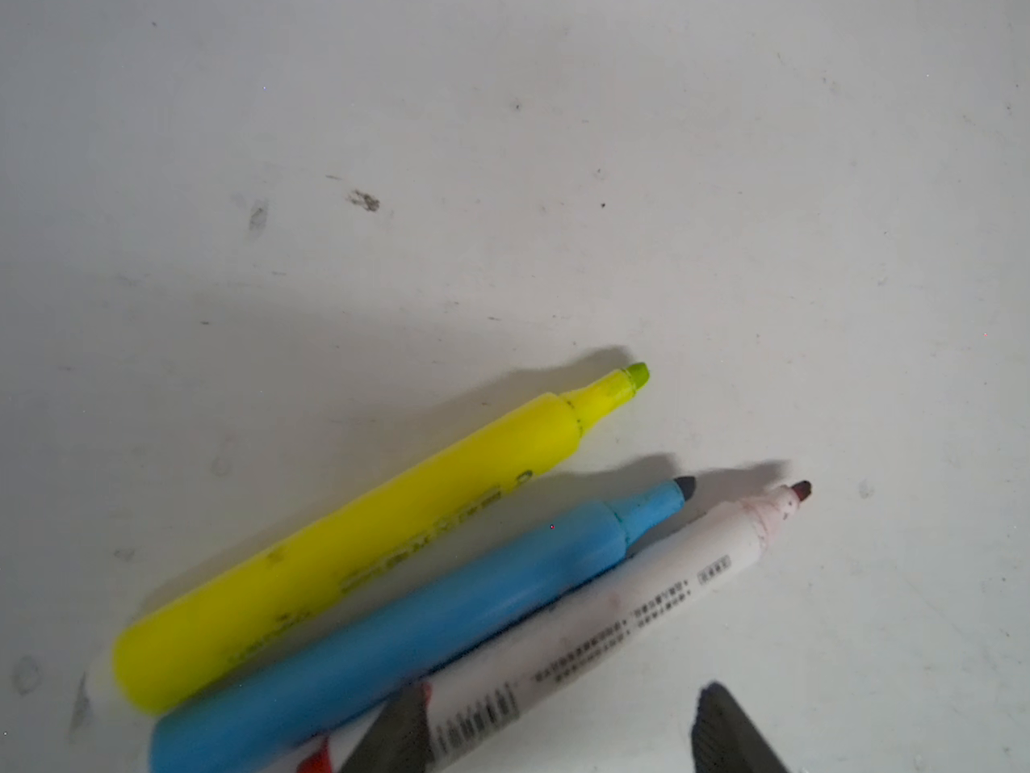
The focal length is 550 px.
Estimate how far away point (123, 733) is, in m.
0.100
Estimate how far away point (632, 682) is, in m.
0.131
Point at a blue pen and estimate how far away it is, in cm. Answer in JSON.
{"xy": [230, 731], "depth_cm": 9.5}
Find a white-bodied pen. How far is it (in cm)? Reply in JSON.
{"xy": [488, 687], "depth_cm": 10.6}
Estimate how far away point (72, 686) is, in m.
0.099
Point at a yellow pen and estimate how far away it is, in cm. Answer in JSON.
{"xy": [181, 647], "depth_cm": 9.5}
